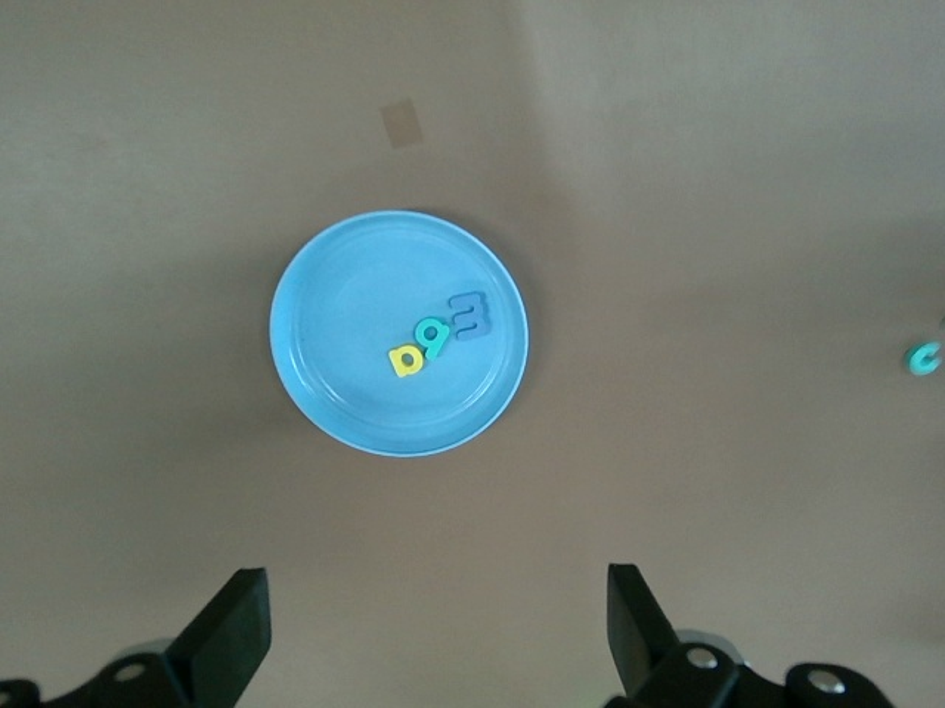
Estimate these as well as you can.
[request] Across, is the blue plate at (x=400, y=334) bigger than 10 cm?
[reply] yep
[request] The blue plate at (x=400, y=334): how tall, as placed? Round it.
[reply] 2 cm
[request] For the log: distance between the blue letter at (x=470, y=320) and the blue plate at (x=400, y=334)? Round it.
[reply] 6 cm
